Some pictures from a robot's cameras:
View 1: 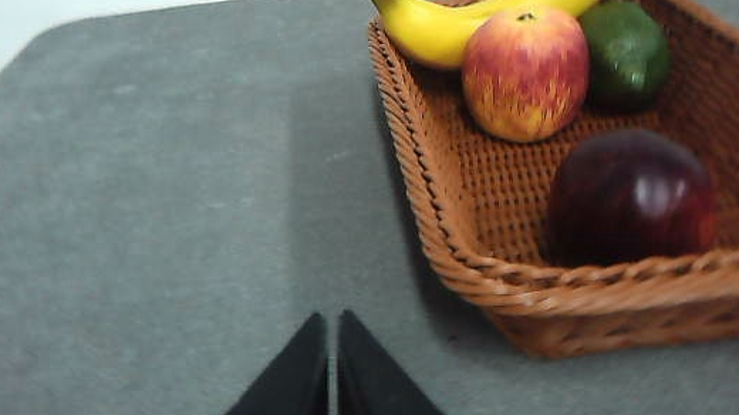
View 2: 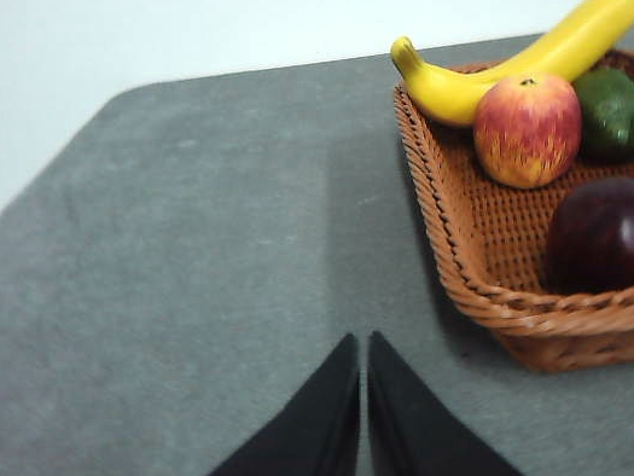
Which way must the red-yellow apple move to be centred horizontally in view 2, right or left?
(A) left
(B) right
(A)
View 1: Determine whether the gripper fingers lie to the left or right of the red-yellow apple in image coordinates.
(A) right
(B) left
(B)
